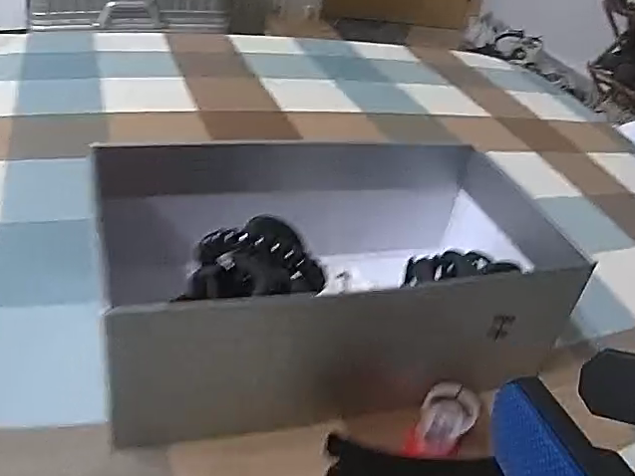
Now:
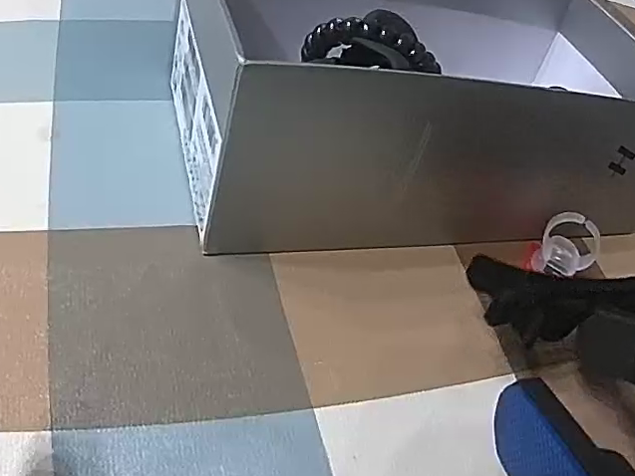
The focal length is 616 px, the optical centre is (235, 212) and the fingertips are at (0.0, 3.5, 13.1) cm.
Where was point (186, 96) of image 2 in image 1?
[97, 307]
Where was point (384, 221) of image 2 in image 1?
[270, 410]
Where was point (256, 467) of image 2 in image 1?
out of view
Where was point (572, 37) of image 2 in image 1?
[474, 195]
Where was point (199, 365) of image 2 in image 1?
out of view
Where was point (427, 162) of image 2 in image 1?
[299, 362]
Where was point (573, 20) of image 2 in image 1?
[473, 180]
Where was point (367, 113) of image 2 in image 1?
[231, 336]
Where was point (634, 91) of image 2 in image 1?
[528, 247]
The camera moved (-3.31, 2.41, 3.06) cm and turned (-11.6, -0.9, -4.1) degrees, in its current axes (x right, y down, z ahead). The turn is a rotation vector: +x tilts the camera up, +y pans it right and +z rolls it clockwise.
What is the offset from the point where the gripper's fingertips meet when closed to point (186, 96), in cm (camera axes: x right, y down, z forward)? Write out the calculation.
Match in image 1: (97, 307)
Lens distortion: small
Without the rotation = (97, 307) rotated by (11.6, 0.9, 4.1) degrees = (106, 172)
Shift in x = 106 - 186 = -80 px
Pixels from centre = 106 - 235 = -129 px
Depth = (focal length * move right - pixels from centre * move ahead) / shift = (616 * (-3.31) - (-129) * 3.06) / (-80) = (-2038.96 - (-394.74)) / (-80) = -1644.22 / (-80) = 20.6 cm
Right of the camera = (x - centre x) * depth / focal length = (186 - 235) * 20.6 / 616 = -1.6 cm
Down from the camera = (y - centre y) * depth / focal length = (96 - 212) * 20.6 / 616 = -3.9 cm
Offset = (right, down, depth) - fingertips = (-1.6, -3.9, 20.6) - (0.0, 3.5, 13.1) = (-1.6, -7.4, 7.5) cm
Would closing now pinch that exact spot? no
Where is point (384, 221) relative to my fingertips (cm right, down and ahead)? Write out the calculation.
Match in image 1: (270, 410)
Lens distortion: small
Without the rotation = (270, 410) rotated by (11.6, 0.9, 4.1) degrees = (269, 282)
Shift in x = 269 - 384 = -115 px
Pixels from centre = 269 - 235 = 34 px
Depth = (focal length * move right - pixels from centre * move ahead) / shift = (616 * (-3.31) - 34 * 3.06) / (-115) = (-2038.96 - 104.04) / (-115) = -2143 / (-115) = 18.6 cm
Right of the camera = (x - centre x) * depth / focal length = (384 - 235) * 18.6 / 616 = 4.5 cm
Down from the camera = (y - centre y) * depth / focal length = (221 - 212) * 18.6 / 616 = 0.3 cm
Offset = (right, down, depth) - fingertips = (4.5, 0.3, 18.6) - (0.0, 3.5, 13.1) = (4.5, -3.2, 5.5) cm
Would closing now pinch that exact spot? no
